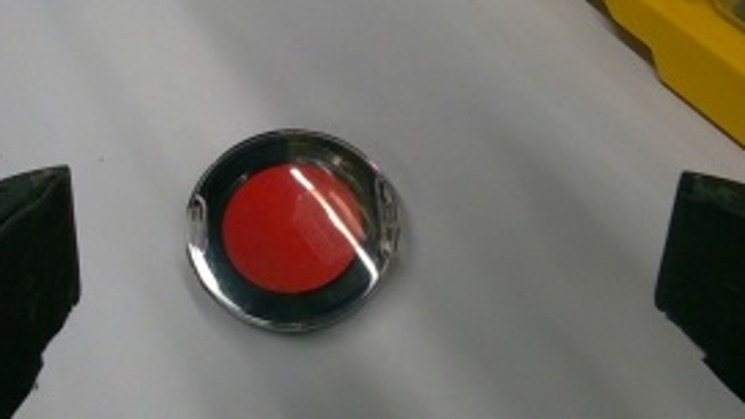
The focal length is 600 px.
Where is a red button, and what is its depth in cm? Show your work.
Location: (291, 225)
Endpoints: (223, 228), (362, 228)
Size in the image = 362 - 223 = 139 px
Real size ~ 4.1 cm
Depth = focal length * real size / size in the image = 600 * 4.1 / 139 = 17.7 cm
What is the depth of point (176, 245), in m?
0.178
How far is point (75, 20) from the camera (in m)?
0.227
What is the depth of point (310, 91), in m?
0.205
